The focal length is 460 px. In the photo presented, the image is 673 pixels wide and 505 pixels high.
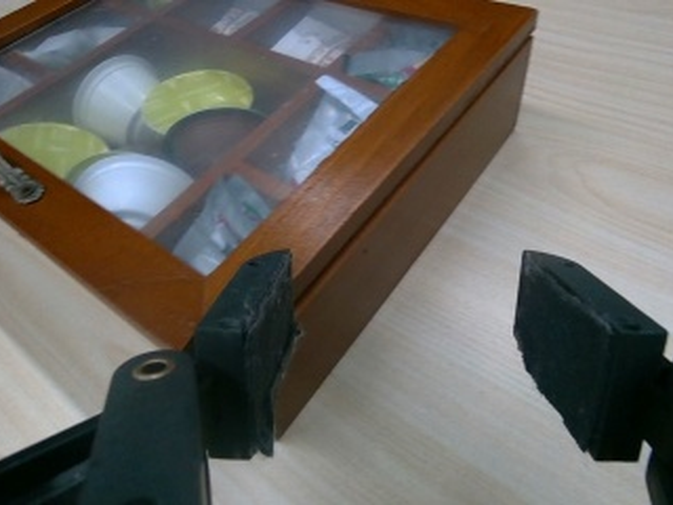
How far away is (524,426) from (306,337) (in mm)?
82

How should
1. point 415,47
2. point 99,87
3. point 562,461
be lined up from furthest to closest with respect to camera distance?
point 99,87
point 415,47
point 562,461

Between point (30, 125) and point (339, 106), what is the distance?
13.9 cm

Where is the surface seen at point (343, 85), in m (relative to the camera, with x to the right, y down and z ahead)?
(0.003, -0.070, 0.193)

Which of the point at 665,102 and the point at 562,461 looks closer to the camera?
the point at 562,461

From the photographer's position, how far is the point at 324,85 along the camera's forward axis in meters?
0.194

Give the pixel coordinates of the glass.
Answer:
(131, 95)

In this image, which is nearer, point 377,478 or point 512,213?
point 377,478

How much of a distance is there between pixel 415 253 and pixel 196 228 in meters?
0.089

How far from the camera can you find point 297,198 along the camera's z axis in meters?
0.146

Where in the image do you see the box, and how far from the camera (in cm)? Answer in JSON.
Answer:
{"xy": [362, 211], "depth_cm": 14.3}

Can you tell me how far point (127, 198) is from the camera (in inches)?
6.80

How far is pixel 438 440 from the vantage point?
0.156m

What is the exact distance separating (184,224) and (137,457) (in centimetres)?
12.0

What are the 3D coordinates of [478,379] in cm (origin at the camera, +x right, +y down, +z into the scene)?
(5.3, 4.7, 16.6)

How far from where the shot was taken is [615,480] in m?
0.138

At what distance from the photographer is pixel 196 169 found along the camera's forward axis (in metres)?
0.179

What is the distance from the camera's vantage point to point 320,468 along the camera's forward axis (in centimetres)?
15.7

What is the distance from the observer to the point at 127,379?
6.5 centimetres
